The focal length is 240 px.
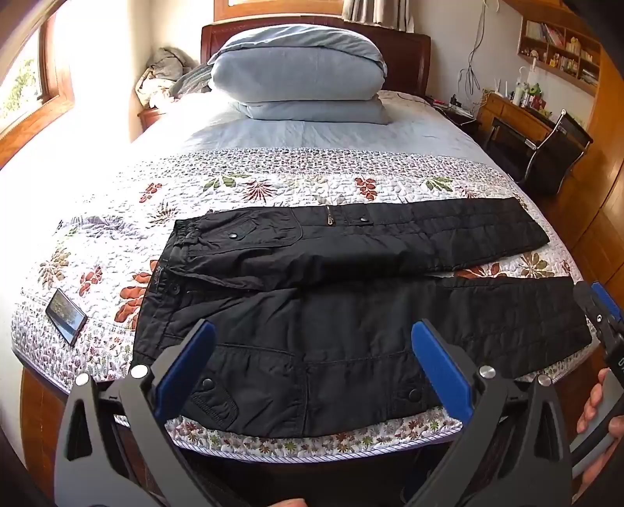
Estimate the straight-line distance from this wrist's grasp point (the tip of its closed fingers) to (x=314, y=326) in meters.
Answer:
0.194

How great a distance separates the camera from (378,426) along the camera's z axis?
0.246m

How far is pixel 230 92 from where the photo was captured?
0.734 meters

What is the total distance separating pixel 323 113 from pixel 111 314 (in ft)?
3.151

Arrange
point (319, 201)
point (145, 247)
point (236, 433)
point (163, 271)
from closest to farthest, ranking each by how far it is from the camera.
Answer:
1. point (236, 433)
2. point (163, 271)
3. point (145, 247)
4. point (319, 201)

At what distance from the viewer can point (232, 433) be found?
23.2cm

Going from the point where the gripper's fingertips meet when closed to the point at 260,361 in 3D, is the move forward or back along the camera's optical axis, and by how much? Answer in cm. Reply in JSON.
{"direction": "forward", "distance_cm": 14.3}

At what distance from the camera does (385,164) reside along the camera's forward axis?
668mm

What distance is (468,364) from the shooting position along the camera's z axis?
0.071m

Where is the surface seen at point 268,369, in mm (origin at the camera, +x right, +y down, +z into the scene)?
(-55, 139, 267)

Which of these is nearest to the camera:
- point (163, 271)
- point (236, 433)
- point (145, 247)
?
point (236, 433)

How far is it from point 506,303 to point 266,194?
0.568 m

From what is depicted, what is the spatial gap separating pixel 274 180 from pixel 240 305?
1.254 ft

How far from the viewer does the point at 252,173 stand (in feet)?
2.001

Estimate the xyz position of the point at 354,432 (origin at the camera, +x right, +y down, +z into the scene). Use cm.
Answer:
(5.3, 22.5, 24.3)

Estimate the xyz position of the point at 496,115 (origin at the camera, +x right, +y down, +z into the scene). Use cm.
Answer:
(164.6, -126.4, 139.2)

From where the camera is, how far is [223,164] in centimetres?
63.2

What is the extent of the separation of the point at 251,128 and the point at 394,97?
1.074 metres

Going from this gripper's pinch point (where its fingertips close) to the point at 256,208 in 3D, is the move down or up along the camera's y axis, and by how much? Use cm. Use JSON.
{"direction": "up", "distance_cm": 13.5}

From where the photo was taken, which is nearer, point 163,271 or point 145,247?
point 163,271

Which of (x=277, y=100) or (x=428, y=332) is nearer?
(x=428, y=332)

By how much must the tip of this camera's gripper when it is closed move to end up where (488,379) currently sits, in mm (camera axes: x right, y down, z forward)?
(61, 8, -72)

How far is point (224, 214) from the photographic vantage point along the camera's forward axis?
458 mm

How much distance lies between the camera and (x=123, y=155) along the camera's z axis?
687 millimetres

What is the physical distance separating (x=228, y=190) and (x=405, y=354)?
1.692ft

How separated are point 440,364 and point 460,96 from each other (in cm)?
241.9
